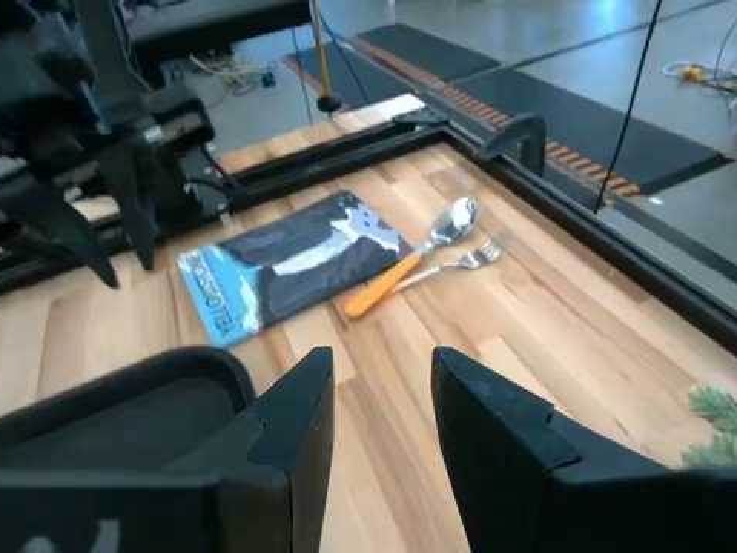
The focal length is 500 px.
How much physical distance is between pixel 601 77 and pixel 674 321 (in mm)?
2623

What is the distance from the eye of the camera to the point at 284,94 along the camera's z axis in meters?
2.99

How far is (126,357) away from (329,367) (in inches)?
16.52

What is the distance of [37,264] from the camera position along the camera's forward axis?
557 mm

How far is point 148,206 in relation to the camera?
12.80 inches

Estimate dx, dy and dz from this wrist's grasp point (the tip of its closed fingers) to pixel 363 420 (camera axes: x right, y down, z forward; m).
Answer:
(-0.009, 0.088, 0.260)

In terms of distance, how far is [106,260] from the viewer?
1.007 feet

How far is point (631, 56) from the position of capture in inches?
108.71

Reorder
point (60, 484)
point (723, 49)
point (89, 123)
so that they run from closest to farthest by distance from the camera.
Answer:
point (60, 484)
point (89, 123)
point (723, 49)

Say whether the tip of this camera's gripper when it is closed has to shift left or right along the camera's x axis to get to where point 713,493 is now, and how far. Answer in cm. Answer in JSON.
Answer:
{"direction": "right", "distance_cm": 2.2}

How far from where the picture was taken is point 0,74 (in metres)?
0.25

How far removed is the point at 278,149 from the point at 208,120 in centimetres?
37.5

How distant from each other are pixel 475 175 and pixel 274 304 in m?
0.29

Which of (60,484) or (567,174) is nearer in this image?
(60,484)

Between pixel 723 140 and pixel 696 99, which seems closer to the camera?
pixel 723 140

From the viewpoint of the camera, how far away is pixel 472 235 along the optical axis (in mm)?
512

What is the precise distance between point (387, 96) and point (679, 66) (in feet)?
4.86

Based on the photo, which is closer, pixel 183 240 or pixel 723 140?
pixel 183 240

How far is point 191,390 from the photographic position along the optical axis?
0.41 m

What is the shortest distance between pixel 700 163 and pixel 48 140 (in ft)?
7.31

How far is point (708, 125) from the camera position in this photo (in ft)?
7.03

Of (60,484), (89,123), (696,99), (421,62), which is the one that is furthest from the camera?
(421,62)

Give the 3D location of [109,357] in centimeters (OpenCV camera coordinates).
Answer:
(-24.3, 7.6, 45.1)

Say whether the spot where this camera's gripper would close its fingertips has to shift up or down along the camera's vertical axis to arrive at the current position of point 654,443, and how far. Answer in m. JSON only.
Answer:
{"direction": "down", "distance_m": 0.089}

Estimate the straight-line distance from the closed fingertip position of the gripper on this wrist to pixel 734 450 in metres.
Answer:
0.19

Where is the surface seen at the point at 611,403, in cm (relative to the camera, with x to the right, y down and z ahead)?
(17.0, 8.9, 35.6)

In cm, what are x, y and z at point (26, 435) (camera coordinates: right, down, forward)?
(-27.7, 12.9, 38.4)
